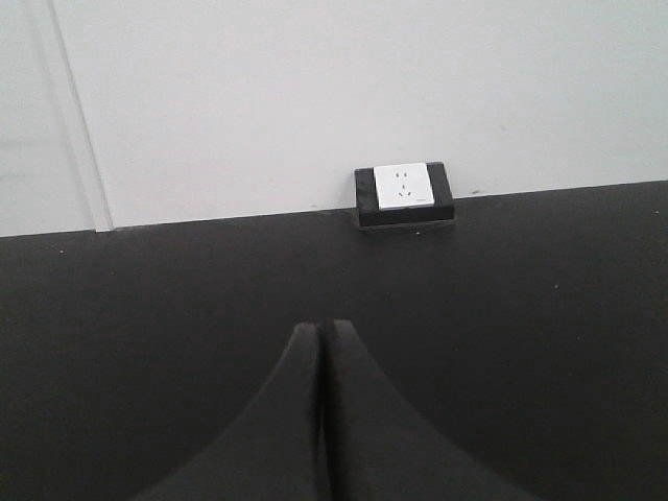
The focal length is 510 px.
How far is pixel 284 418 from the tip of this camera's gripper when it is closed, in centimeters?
4.4

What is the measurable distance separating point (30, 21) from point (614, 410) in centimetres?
85.1

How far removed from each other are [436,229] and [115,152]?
518 mm

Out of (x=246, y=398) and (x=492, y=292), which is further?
(x=492, y=292)

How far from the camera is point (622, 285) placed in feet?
1.88

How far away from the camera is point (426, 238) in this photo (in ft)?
2.40

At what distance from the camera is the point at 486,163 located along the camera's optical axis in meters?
0.85

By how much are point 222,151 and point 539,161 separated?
0.51 meters

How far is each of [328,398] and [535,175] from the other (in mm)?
839

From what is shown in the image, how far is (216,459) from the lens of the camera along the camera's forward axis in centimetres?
6.7

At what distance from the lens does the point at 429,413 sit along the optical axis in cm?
42.2

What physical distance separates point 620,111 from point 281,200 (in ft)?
1.82

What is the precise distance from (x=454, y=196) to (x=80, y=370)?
0.61 metres

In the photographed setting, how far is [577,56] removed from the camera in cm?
77.7

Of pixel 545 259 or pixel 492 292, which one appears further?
pixel 545 259

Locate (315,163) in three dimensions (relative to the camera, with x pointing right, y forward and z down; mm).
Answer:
(-11, 843, -103)

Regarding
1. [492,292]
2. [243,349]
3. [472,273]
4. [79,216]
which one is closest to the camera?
[243,349]

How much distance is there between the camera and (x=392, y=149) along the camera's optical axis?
835 millimetres

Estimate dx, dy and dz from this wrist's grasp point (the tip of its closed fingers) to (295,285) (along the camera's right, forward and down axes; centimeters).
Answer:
(-3.3, 52.1, 4.4)

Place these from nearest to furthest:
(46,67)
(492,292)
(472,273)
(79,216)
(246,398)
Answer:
1. (246,398)
2. (492,292)
3. (472,273)
4. (46,67)
5. (79,216)

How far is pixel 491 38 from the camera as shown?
0.77 meters

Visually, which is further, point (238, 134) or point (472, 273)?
point (238, 134)

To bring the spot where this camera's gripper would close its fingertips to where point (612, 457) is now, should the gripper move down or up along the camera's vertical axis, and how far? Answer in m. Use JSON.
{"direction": "down", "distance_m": 0.134}

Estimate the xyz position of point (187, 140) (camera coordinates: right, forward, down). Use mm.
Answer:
(-215, 823, -137)

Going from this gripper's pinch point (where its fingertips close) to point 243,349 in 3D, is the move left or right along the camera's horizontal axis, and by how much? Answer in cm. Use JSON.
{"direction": "left", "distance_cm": 8.1}

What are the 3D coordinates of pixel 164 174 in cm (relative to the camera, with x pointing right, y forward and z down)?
(-25.8, 84.6, -8.4)

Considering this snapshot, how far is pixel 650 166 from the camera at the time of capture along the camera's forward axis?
0.85 metres
